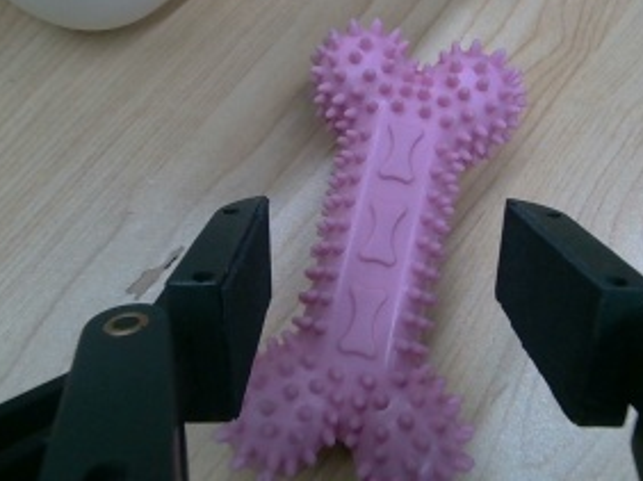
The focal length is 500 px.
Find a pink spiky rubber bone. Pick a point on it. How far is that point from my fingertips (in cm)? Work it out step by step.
Where the fingertips would meet: at (379, 240), depth: about 11.4 cm
Pink spiky rubber bone: at (345, 384), depth: about 10.2 cm
Ahead = object depth - fingertip depth = 10.2 - 11.4 = -1.2 cm
Right of the fingertips: about -0.8 cm
Down from the fingertips: about 2.9 cm
Total distance = sqrt(ahead^2 + right^2 + down^2) = sqrt((-1.2)^2 + (-0.8)^2 + 2.9^2) = 3.2 cm
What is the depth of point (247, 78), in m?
0.160
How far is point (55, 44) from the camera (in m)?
0.167
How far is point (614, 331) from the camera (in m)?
0.069
